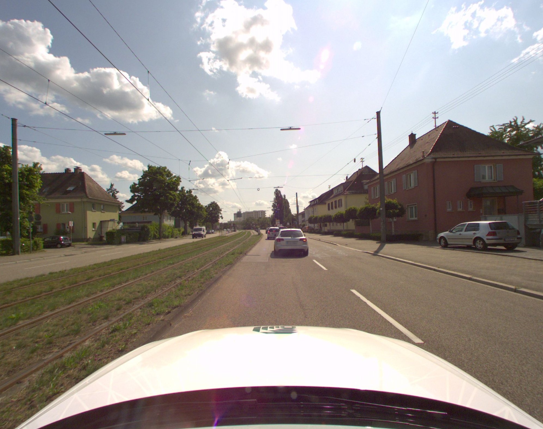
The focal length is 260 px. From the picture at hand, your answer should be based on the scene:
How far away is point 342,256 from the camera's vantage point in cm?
1324

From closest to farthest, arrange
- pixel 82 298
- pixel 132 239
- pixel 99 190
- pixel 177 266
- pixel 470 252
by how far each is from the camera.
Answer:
pixel 82 298 → pixel 177 266 → pixel 470 252 → pixel 132 239 → pixel 99 190

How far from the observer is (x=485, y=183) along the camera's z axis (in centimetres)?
2201

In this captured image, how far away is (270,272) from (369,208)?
70.5 ft

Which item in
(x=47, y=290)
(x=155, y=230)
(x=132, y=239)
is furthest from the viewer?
(x=155, y=230)

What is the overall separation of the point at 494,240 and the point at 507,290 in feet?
26.0

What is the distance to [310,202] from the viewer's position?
78774 mm

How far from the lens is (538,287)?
6010mm

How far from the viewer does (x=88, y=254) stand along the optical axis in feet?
69.6

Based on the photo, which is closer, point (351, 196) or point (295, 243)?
point (295, 243)

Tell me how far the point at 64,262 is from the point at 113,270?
308 inches

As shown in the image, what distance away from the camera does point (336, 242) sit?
2425 cm

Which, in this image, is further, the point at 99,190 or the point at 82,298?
the point at 99,190

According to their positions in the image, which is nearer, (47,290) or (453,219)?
(47,290)

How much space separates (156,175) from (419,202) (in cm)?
3594

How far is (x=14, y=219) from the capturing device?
2056 centimetres

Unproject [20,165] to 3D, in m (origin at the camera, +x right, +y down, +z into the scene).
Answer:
(-22.39, -4.25, 23.72)

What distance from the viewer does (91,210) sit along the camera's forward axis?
126 feet

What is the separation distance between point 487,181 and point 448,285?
20.9 metres

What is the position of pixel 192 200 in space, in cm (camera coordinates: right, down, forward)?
(-2030, -351, 6824)

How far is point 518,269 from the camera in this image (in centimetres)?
813

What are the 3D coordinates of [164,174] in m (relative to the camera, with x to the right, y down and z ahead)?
(-16.78, -6.05, 41.47)

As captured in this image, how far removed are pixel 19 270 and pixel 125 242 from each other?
25.1 m
